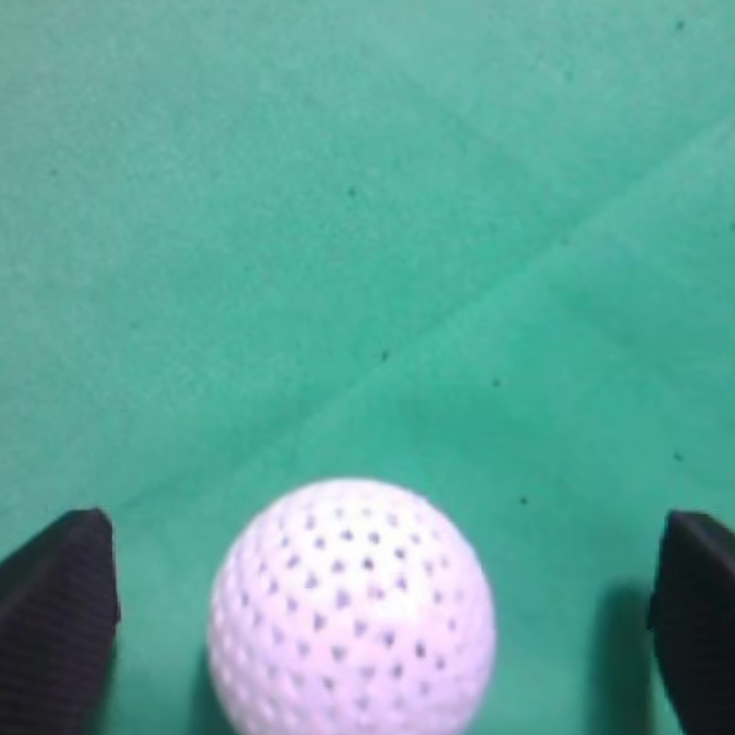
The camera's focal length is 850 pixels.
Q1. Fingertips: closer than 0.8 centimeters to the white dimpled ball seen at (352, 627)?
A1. No

